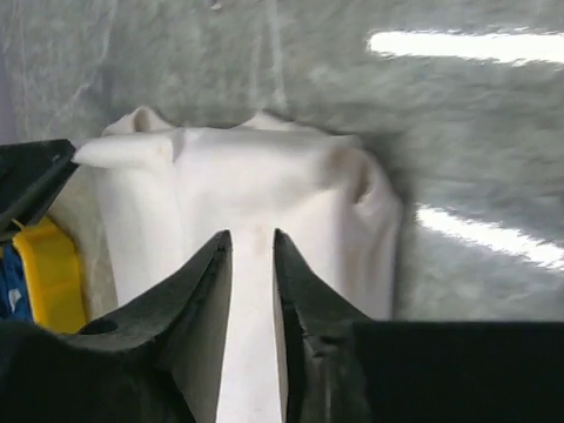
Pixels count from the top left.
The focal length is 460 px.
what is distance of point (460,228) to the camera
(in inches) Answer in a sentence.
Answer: Point (460,228) sits 7.2 in from the camera.
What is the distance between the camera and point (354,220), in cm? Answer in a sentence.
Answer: Along the camera's viewing axis, point (354,220) is 19.4 cm out.
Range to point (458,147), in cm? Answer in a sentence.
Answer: In camera coordinates, point (458,147) has a depth of 17.3 cm.
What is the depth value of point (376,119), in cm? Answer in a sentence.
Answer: The estimated depth of point (376,119) from the camera is 19.6 cm.
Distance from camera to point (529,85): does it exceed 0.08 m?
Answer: Yes
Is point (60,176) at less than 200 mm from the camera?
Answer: No
